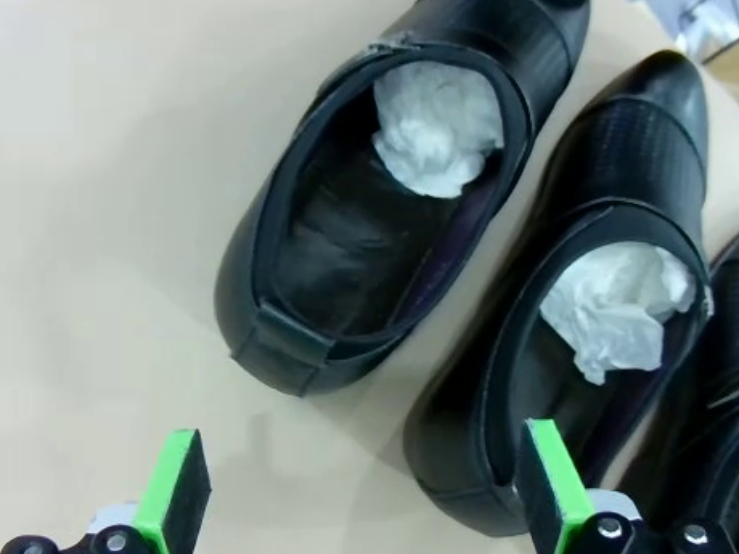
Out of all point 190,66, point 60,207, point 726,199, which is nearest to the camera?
point 60,207

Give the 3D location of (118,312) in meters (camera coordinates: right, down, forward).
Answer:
(-0.112, 0.016, 0.244)

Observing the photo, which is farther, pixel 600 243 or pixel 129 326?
pixel 129 326

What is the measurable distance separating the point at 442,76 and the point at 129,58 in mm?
157

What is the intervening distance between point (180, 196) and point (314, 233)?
71 mm

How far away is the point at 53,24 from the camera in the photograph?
0.255 m

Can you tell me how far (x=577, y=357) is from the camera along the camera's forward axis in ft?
0.786

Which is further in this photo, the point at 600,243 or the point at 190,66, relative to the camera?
the point at 190,66

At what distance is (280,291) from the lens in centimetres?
16.8

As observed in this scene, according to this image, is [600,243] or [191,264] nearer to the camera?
[600,243]

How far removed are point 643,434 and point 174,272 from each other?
249 mm

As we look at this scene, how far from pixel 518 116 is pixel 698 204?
11.7cm

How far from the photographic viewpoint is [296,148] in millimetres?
184

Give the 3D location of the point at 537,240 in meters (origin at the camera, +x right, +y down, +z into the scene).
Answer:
(0.065, -0.014, 0.220)

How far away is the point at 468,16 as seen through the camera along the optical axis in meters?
0.219

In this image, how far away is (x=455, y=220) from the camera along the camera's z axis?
19.0cm

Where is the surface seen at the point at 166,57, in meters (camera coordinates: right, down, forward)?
(-0.101, -0.110, 0.264)

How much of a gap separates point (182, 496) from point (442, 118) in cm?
17.7

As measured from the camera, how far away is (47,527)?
0.733ft

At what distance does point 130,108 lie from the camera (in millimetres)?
257

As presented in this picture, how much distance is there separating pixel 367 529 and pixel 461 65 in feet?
0.654

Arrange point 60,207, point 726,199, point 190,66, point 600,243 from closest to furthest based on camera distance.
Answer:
point 600,243 → point 60,207 → point 190,66 → point 726,199

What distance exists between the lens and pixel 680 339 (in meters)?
0.205
